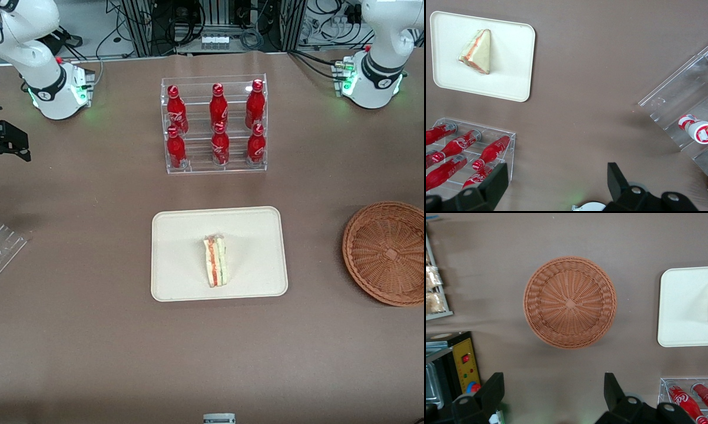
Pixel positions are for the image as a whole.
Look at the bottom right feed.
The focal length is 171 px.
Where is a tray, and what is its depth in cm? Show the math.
Location: (684, 307)
Edge pixels: (682, 268), (682, 346)
Size in the image = 346 − 268 = 78 px
Physical size ≈ 26.6 cm
Distance from the camera = focal length × physical size / size in the image = 171 × 26.6 / 78 = 58.3 cm
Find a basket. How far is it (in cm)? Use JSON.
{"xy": [570, 302], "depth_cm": 57.1}
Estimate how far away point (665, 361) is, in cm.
61.4
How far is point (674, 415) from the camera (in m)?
0.09
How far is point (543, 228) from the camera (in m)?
0.54
